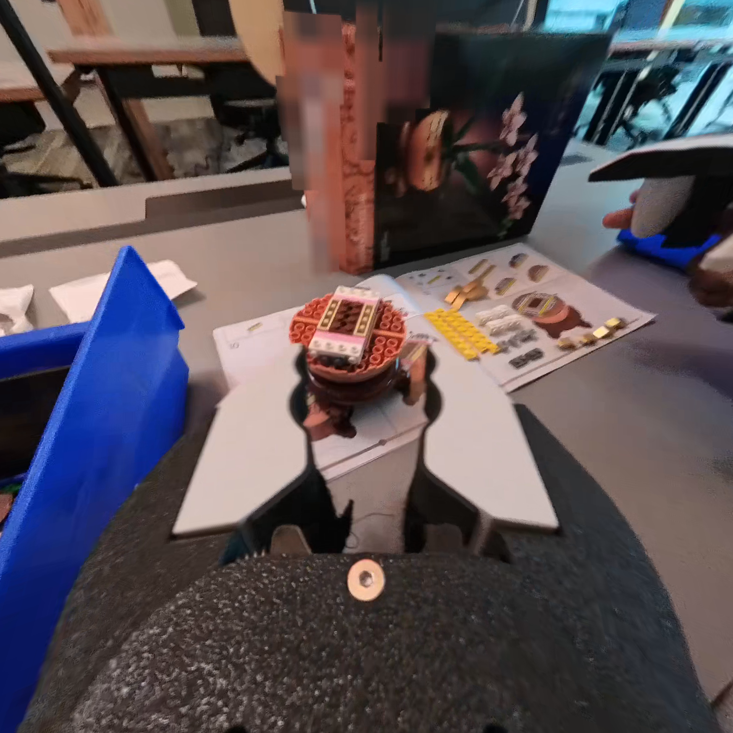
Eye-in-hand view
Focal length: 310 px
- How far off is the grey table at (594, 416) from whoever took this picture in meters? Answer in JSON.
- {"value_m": 0.231}
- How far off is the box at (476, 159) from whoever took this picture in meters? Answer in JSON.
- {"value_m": 0.308}
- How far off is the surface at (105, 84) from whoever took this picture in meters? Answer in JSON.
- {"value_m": 1.259}
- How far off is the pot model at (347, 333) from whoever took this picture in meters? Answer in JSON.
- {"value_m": 0.193}
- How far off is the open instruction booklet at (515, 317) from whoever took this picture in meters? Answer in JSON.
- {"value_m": 0.289}
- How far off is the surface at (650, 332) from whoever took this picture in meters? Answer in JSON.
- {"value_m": 0.294}
